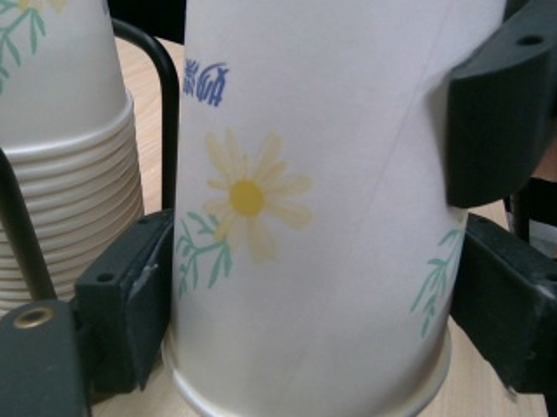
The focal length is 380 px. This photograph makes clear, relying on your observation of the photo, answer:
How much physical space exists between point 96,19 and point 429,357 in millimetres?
115

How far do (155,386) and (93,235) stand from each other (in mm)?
81

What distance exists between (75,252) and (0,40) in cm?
6.6

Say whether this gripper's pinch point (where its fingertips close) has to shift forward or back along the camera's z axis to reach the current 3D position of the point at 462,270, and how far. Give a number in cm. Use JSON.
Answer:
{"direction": "back", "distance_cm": 3.9}

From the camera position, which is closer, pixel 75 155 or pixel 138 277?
pixel 138 277

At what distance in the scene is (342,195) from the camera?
50 millimetres

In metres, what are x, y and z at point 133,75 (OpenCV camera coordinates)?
(-0.168, -0.154, 0.431)

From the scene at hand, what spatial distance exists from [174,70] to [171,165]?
3.8cm

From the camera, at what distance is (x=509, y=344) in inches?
2.52

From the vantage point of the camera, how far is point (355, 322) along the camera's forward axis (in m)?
0.06

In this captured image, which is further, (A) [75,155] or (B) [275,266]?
(A) [75,155]

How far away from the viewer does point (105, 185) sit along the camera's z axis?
0.397 ft

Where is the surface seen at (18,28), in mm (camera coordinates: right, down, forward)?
(-60, -41, 85)

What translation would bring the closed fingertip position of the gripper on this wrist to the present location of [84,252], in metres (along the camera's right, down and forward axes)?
(-0.073, 0.008, 0.013)

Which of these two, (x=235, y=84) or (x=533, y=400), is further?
(x=533, y=400)

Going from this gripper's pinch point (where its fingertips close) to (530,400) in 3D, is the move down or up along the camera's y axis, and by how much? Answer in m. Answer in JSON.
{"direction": "down", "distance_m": 0.091}

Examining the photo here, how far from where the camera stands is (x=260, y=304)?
5.7 centimetres

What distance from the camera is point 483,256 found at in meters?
0.07

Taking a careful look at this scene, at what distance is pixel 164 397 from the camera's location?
0.16m

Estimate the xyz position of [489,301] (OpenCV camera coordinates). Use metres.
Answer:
(0.038, 0.017, 0.068)

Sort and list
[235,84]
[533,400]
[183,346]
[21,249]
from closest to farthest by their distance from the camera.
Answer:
[235,84] → [183,346] → [21,249] → [533,400]

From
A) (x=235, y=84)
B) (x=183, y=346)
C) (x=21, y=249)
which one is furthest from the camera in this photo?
(x=21, y=249)

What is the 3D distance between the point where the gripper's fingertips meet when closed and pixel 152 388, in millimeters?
108

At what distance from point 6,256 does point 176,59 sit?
438mm

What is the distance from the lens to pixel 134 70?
1.455 ft

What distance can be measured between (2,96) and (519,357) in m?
0.12

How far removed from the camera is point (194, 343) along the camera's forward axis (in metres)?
0.07
